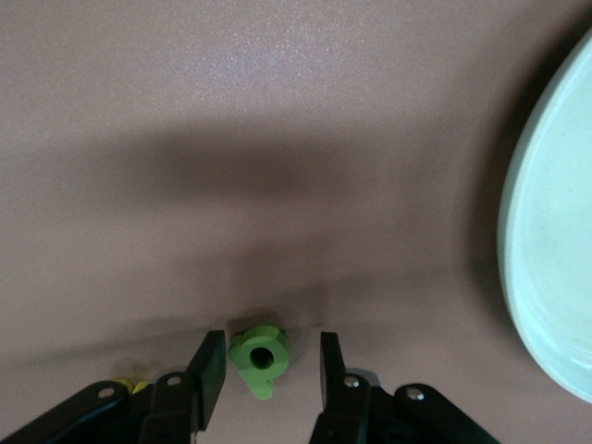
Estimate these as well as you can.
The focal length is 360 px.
Operator: Tell me the distance from the viewpoint to the spot at x=563, y=429. A rough figure will do. Tell me briefly.
Robot: Maybe 191 mm.
Operator: what is distance of the spot at x=371, y=376 to the camera
A rough figure will do. Answer in a sentence.
Robot: It's 166 mm away.
Operator: Which has more distance from the camera: the spot at x=118, y=140 or the spot at x=210, y=310? Answer in a sentence.
Robot: The spot at x=210, y=310 sits farther back.
Operator: What is the Euclidean distance between the spot at x=300, y=127 and the spot at x=210, y=310? A rough figure will do. Tell me briefly.
Robot: Roughly 87 mm.
Operator: Please tell me the depth of the spot at x=439, y=93 as seen from the camera. A rough figure will do. Tell me briefly.
Robot: Close to 137 mm.
Operator: What's the depth to the spot at x=300, y=127? A rough figure will do. Tell me briefly.
Robot: About 137 mm from the camera.
